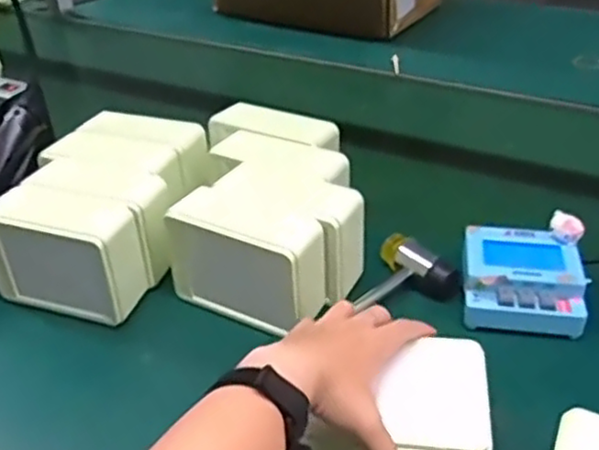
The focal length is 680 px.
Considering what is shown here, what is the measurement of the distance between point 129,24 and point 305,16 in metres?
0.368

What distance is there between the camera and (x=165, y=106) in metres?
1.202

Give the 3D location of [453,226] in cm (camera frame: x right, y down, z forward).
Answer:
(19.5, 0.1, 86.2)

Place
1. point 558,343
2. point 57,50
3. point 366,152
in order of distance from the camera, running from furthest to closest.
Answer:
point 57,50 > point 366,152 > point 558,343

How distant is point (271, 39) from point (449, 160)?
0.524m

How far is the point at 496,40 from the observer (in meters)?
1.127

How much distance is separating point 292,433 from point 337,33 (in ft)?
3.221

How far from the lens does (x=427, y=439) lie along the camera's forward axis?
1.622 ft

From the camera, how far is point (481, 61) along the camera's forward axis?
3.736 ft

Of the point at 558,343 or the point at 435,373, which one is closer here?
the point at 435,373

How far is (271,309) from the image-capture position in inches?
23.93

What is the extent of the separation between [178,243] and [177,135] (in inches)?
6.21

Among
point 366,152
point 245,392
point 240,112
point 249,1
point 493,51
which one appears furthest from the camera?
point 249,1

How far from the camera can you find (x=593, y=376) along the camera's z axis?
1.940ft

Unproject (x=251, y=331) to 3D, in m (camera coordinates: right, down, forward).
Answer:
(-0.043, 0.096, 0.627)

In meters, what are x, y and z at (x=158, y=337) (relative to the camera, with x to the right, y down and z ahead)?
(-0.131, 0.104, 0.637)

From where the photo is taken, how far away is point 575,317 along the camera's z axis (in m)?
0.588

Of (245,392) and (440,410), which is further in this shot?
(440,410)

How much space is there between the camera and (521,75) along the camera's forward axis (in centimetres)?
114.0

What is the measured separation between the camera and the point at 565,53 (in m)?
1.130

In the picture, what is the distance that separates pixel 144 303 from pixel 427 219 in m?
0.383

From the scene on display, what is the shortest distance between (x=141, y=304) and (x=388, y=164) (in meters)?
0.384

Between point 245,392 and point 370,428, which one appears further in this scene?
point 370,428
